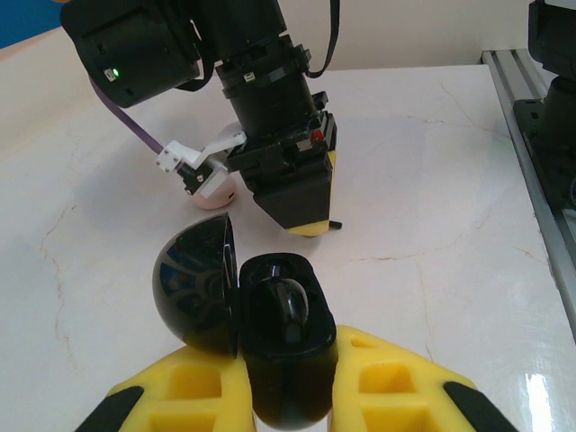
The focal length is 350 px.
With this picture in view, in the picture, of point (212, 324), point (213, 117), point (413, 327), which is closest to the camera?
point (212, 324)

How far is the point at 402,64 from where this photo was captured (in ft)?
2.10

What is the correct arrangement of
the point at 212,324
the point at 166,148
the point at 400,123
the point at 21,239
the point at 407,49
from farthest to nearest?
1. the point at 407,49
2. the point at 400,123
3. the point at 21,239
4. the point at 166,148
5. the point at 212,324

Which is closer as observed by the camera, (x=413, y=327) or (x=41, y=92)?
(x=413, y=327)

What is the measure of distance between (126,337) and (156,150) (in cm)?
14.7

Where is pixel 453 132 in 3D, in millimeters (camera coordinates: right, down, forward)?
(195, -96, 417)

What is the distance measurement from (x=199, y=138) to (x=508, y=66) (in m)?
0.48

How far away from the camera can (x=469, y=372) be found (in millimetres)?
213

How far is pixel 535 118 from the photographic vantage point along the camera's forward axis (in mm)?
409

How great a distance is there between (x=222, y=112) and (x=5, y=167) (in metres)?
0.33

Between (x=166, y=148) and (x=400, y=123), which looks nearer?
(x=166, y=148)

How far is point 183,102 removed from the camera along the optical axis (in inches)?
24.30

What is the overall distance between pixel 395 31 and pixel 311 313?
65.5cm

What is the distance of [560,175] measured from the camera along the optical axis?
32.4 cm

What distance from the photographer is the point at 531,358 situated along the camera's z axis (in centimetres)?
21.4

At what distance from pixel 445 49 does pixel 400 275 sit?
1.664 ft

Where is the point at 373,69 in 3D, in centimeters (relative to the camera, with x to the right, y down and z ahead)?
(14.4, -24.7, 60.3)

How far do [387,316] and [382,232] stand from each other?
3.33 inches

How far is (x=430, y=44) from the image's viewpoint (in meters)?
0.61

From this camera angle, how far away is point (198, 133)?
1.695 feet

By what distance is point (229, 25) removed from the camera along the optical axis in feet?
0.71

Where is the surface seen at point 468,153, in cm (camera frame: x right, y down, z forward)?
(19.5, -6.6, 38.1)

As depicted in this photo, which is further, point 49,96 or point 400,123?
point 49,96
